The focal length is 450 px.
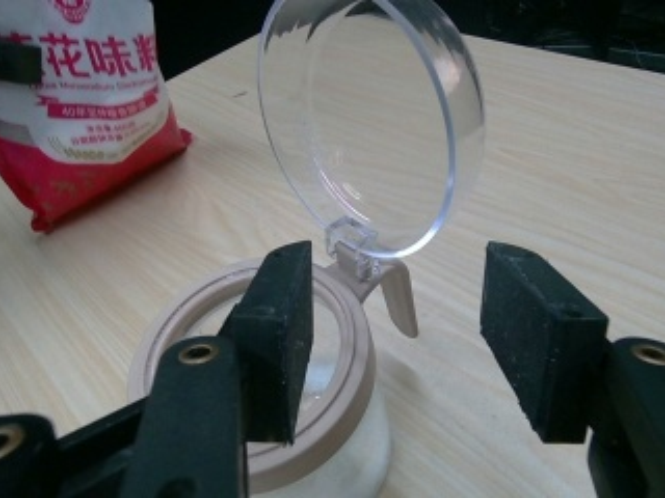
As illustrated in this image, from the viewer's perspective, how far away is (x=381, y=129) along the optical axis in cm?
14.8

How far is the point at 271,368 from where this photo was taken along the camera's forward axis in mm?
73

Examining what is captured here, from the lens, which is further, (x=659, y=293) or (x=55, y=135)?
(x=55, y=135)

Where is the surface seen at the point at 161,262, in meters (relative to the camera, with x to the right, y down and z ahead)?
(-0.119, 0.009, 0.322)

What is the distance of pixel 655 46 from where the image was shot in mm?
1560

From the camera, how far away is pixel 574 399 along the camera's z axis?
72 mm

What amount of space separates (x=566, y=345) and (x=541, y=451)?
158 millimetres

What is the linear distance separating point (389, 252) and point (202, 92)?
423 mm

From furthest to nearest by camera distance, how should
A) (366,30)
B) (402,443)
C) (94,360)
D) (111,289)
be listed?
(111,289) → (94,360) → (402,443) → (366,30)

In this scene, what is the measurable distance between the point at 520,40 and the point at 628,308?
5.650ft

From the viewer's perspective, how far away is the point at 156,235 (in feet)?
1.12

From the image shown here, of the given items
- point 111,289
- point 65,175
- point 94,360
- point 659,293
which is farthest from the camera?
point 65,175

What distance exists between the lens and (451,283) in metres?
0.27

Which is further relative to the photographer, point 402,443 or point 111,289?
point 111,289

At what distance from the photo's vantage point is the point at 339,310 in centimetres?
15.6

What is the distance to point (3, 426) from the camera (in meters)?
0.06

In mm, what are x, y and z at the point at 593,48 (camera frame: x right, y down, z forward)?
(869, -668, 1440)

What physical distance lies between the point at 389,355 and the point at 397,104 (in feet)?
0.47

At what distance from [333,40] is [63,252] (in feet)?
0.97

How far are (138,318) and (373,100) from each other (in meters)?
0.22

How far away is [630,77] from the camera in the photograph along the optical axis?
1.261ft

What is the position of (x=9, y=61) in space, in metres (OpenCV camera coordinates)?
(-0.186, -0.109, 0.272)

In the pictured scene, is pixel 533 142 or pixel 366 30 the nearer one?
pixel 366 30
